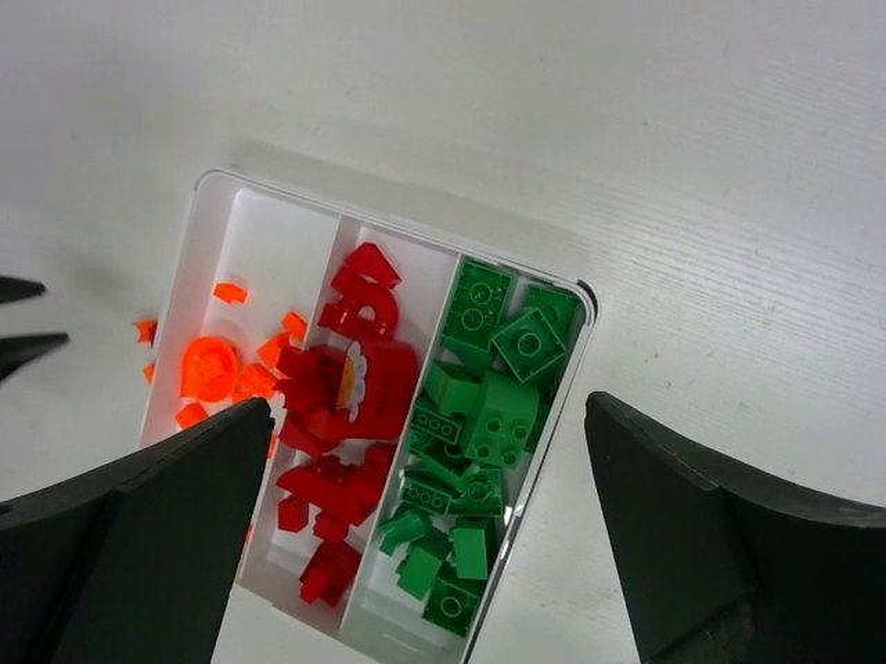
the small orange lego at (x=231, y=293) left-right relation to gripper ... Left.
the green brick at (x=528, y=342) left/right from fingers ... 5 centimetres right.
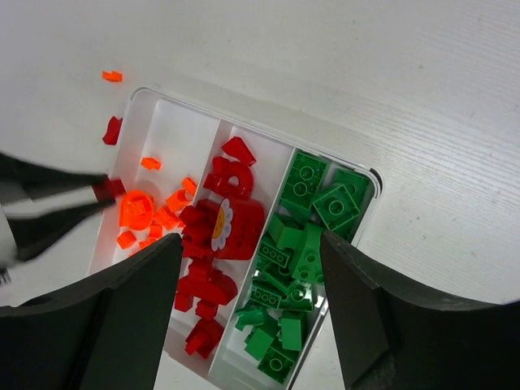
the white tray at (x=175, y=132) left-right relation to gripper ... Left.
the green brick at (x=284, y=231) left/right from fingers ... 3 centimetres right.
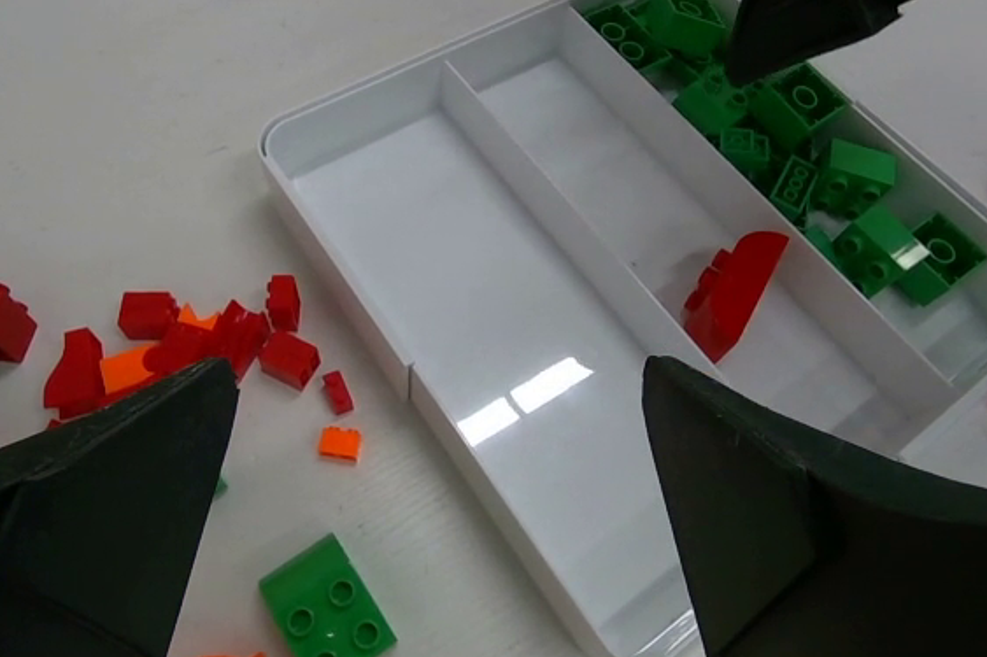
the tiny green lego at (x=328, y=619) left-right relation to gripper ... Left.
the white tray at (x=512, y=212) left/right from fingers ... 3 centimetres right.
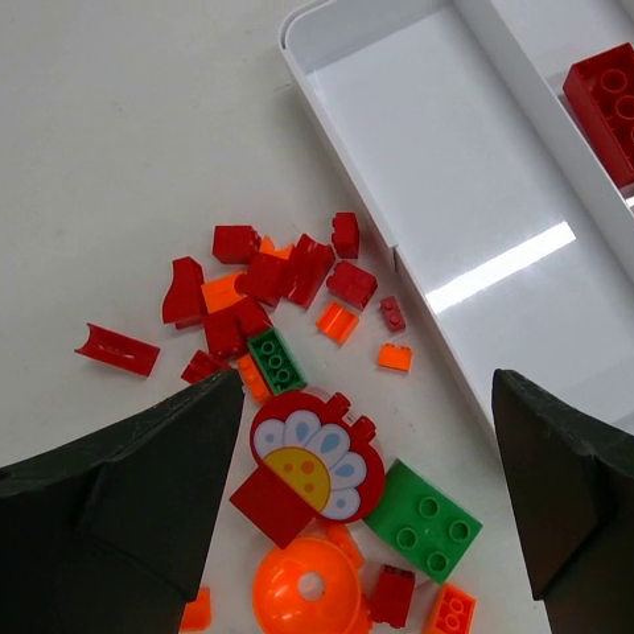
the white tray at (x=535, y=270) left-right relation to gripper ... Right.
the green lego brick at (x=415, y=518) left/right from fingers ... 2 centimetres right.
